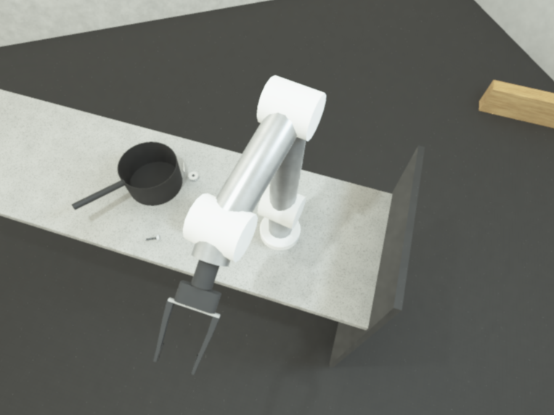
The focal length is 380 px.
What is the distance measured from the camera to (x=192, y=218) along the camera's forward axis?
2.397 ft

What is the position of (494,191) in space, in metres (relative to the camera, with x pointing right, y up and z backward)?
(1.364, 0.103, -2.377)

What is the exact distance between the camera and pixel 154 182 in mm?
1387

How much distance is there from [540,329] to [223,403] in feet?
5.396

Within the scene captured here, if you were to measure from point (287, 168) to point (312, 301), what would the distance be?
0.480 m

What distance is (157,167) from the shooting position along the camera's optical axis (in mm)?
1419

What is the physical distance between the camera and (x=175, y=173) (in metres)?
1.288

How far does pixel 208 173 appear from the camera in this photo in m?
1.418

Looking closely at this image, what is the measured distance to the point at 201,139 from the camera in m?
2.514

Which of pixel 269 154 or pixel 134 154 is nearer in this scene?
pixel 269 154

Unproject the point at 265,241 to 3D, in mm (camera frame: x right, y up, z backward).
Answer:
(-39, -111, -1254)

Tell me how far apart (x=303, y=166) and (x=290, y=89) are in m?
1.673

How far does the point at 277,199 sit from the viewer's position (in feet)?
3.444

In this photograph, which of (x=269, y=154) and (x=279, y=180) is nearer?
(x=269, y=154)

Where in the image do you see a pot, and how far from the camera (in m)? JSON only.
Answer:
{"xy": [144, 174], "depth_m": 1.403}

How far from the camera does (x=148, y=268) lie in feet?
6.758

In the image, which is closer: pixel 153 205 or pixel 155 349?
pixel 153 205

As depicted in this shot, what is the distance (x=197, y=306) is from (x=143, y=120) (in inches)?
83.86
